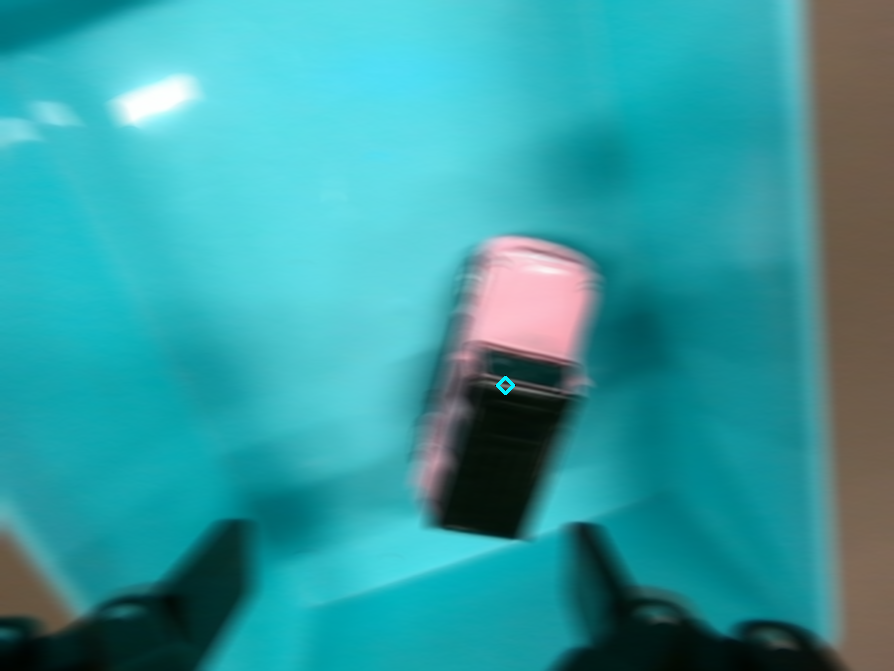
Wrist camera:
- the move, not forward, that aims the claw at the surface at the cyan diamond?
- Right 1.2 in, then up 1.6 in.
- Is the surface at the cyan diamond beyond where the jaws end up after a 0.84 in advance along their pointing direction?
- Yes.
